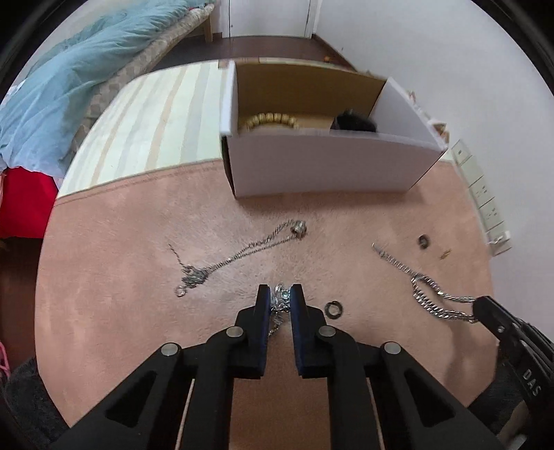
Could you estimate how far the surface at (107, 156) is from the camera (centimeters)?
Approx. 18.5 cm.
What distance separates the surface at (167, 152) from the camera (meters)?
Approx. 0.190 m.
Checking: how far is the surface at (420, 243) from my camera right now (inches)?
Approx. 6.9 in.
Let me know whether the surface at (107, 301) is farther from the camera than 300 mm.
No.
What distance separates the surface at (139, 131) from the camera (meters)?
Approx. 0.203 m.
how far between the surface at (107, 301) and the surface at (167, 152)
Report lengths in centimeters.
Approx. 15.8 cm.
